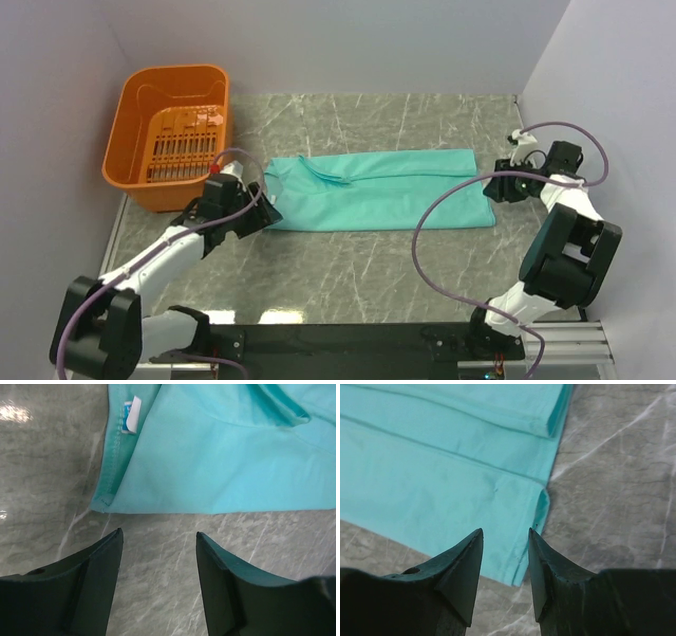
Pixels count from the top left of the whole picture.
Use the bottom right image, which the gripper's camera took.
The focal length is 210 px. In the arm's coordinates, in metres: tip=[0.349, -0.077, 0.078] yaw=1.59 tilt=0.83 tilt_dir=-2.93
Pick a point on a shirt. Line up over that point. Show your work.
Shirt: pixel (445, 484)
Where the gripper would land: (521, 522)
Gap right in the picture ~ -0.085 m
Gap up in the picture ~ 0.041 m
Picture right, in the arm's axes = (cos(yaw), sin(yaw)) = (cos(1.59), sin(1.59)) = (-0.019, 1.000)
Picture up, in the arm's axes = (-sin(yaw), cos(yaw)) = (-1.000, -0.019)
Move = gap right * picture right + gap up * picture up = -0.085 * (-0.019, 1.000) + 0.041 * (-1.000, -0.019) = (-0.039, -0.086) m
Goal = tip + move = (0.349, -0.077) + (-0.039, -0.086) = (0.310, -0.163) m
Distance to move = sqrt((-0.039)**2 + (-0.086)**2) = 0.094 m
Already lined up (within 0.02 m)? 0.094 >= 0.02, so no
